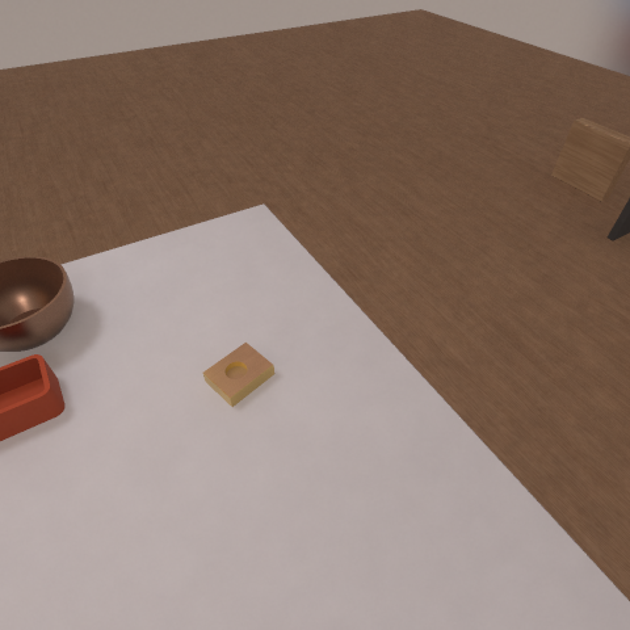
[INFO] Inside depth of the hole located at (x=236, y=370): 0.9 centimeters
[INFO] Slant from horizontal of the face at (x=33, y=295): 52 degrees
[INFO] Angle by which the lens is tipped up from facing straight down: 44 degrees
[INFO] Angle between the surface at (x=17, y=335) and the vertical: 6 degrees
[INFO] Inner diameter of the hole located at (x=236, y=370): 2.6 centimeters
